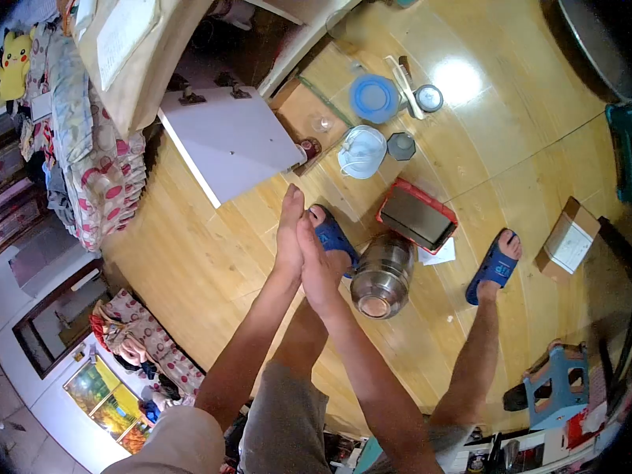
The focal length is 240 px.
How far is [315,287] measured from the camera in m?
0.289

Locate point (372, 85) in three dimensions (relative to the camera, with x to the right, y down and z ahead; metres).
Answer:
(0.093, -0.239, 0.324)

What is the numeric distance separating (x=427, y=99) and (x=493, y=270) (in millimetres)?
492

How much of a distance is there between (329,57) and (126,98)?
0.513 m

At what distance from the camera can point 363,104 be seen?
0.344 m

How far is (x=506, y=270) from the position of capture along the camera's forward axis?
0.527m

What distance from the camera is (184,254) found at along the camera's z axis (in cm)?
144.6

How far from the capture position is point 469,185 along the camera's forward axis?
529 millimetres

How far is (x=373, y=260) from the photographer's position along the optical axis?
61.3cm

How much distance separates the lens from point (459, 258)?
65.0 cm

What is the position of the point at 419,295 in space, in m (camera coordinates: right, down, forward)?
(0.363, 0.200, 0.775)

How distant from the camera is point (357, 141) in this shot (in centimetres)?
59.2

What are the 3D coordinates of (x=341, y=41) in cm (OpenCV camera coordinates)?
(7.6, -51.5, 48.6)

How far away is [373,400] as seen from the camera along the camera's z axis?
282 mm
